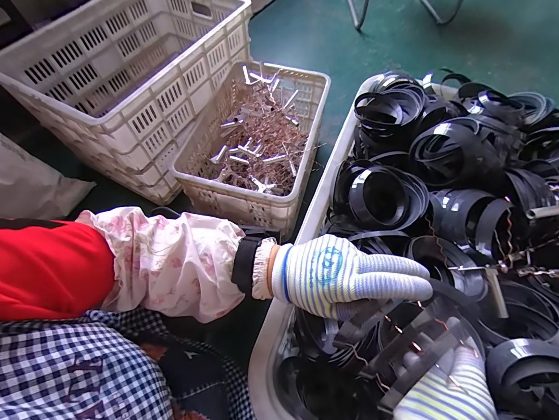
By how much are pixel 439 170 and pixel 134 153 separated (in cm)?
73.9

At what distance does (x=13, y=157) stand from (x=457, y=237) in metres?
1.073

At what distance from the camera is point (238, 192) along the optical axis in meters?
0.648

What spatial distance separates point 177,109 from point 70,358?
0.713 m

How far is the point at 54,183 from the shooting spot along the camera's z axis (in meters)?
0.797

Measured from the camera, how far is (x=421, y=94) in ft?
1.800

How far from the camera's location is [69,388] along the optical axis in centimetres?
19.4

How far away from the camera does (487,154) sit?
1.517ft

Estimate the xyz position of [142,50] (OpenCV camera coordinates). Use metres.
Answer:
(-0.540, -0.629, 1.019)

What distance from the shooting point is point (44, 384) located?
18.4cm

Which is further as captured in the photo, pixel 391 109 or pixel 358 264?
pixel 391 109

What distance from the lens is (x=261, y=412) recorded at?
34.2 cm

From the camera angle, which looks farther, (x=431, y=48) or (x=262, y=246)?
(x=431, y=48)

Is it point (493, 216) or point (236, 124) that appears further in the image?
point (236, 124)

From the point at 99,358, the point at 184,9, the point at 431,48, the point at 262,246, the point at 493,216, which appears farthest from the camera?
the point at 431,48

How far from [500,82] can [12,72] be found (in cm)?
189.6

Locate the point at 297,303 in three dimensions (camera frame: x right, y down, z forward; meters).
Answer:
(0.020, 0.106, 0.294)

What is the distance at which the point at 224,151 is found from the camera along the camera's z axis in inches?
31.98

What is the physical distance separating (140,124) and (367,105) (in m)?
0.584

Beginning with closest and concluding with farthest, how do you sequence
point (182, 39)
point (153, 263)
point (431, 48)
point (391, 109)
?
point (153, 263), point (391, 109), point (182, 39), point (431, 48)

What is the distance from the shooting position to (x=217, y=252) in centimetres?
31.0

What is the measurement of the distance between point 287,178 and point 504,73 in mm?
1346

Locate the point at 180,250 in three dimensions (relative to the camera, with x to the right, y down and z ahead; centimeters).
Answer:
(-12.0, 4.8, 31.1)
